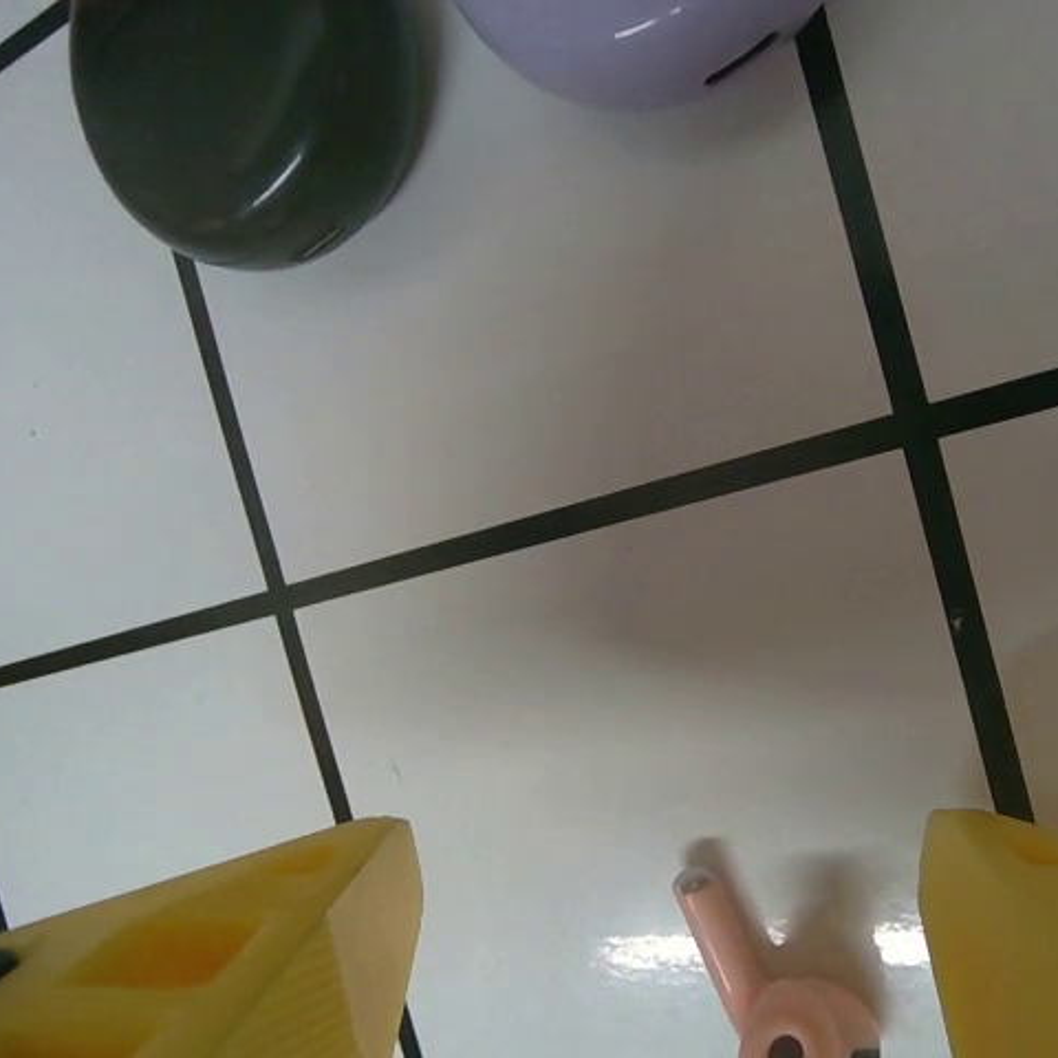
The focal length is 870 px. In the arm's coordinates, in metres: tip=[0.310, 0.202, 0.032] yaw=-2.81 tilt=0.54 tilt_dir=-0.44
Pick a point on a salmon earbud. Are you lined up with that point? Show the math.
Salmon earbud: at (743, 979)
Going straight down, the gripper lands at: (733, 787)
Error right in the image ≈ 0.001 m
Error up in the image ≈ -0.026 m
Image right, in the arm's axes = (cos(yaw), sin(yaw)) = (cos(-2.81), sin(-2.81)) = (-0.946, -0.326)
Image up, in the arm's axes = (-sin(yaw), cos(yaw)) = (0.326, -0.946)
Move = error right · image right + error up · image up = 0.001 · (-0.946, -0.326) + (-0.026) · (0.326, -0.946) = (-0.009, 0.024) m
New position = tip + move = (0.310, 0.202) + (-0.009, 0.024) = (0.301, 0.226) m
Distance to move = √((-0.009)² + 0.024²) = 0.026 m
Lined up (within 0.02 m)? 0.026 ≥ 0.02, so no
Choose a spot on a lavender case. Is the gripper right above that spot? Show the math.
Lavender case: at (631, 34)
Going straight down, the gripper lands at: (733, 787)
Error right in the image ≈ -0.003 m
Error up in the image ≈ 0.086 m
Image right, in the arm's axes = (cos(yaw), sin(yaw)) = (cos(-2.81), sin(-2.81)) = (-0.946, -0.326)
Image up, in the arm's axes = (-sin(yaw), cos(yaw)) = (0.326, -0.946)
Move = error right · image right + error up · image up = -0.003 · (-0.946, -0.326) + 0.086 · (0.326, -0.946) = (0.031, -0.080) m
New position = tip + move = (0.310, 0.202) + (0.031, -0.080) = (0.341, 0.122) m
Distance to move = √(0.031² + (-0.080)²) = 0.086 m
Lined up (within 0.02 m)? 0.086 ≥ 0.02, so no
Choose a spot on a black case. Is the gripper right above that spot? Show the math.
Black case: at (243, 122)
Going straight down, the gripper lands at: (733, 787)
Error right in the image ≈ -0.056 m
Error up in the image ≈ 0.086 m
Image right, in the arm's axes = (cos(yaw), sin(yaw)) = (cos(-2.81), sin(-2.81)) = (-0.946, -0.326)
Image up, in the arm's axes = (-sin(yaw), cos(yaw)) = (0.326, -0.946)
Move = error right · image right + error up · image up = -0.056 · (-0.946, -0.326) + 0.086 · (0.326, -0.946) = (0.081, -0.063) m
New position = tip + move = (0.310, 0.202) + (0.081, -0.063) = (0.391, 0.139) m
Distance to move = √(0.081² + (-0.063)²) = 0.103 m
Lined up (within 0.02 m)? 0.103 ≥ 0.02, so no
